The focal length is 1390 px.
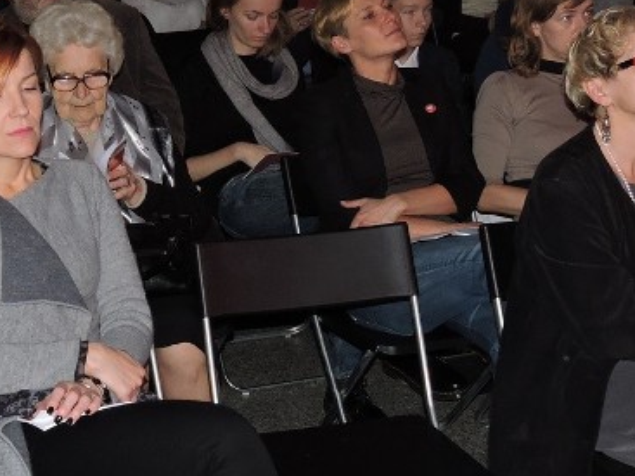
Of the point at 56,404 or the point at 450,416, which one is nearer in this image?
the point at 56,404

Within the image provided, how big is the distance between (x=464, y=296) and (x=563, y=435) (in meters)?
0.91

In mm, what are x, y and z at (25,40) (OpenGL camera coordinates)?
(-586, 395, -2742)

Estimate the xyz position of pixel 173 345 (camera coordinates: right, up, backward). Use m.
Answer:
(-0.35, -0.26, -3.39)

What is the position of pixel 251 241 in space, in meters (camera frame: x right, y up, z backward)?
(-0.15, -0.01, -3.24)

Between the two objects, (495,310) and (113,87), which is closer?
(495,310)

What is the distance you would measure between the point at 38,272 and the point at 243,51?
2.19 meters

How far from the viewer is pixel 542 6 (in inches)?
161

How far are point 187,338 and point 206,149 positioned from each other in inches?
53.8

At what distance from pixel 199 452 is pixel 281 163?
1837 mm

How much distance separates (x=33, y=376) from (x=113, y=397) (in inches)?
6.9

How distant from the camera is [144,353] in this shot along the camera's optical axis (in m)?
2.86

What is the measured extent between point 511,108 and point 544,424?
134 cm

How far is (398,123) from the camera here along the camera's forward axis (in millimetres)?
4077

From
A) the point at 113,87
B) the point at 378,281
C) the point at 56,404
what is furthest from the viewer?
the point at 113,87

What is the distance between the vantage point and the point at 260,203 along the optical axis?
14.9 feet

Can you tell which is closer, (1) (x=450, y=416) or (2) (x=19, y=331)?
(2) (x=19, y=331)

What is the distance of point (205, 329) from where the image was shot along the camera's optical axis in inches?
126

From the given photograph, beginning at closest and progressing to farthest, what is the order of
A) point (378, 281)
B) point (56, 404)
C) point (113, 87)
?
point (56, 404) → point (378, 281) → point (113, 87)

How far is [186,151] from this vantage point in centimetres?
467

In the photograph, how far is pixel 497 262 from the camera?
133 inches

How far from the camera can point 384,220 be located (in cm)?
387

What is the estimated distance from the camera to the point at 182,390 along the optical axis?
342 cm
